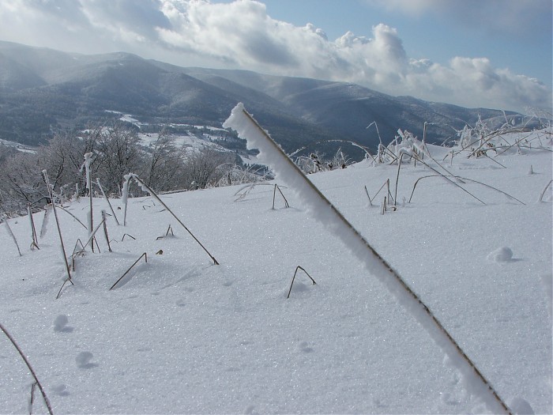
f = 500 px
the depth at the thin plant stalk at pixel 466,180?

2034 millimeters

Guess how far the spot at pixel 505,256 is from the lens.

1190 millimeters

how far away is the spot at pixel 306,348 from the camera in this shot

923 millimeters

Check whether the distance from the camera to the spot at pixel 430,352 exceeds 400 millimeters. Yes or no?

yes

Can you tell how far the spot at pixel 502,304 is from the camera?

1000 millimeters

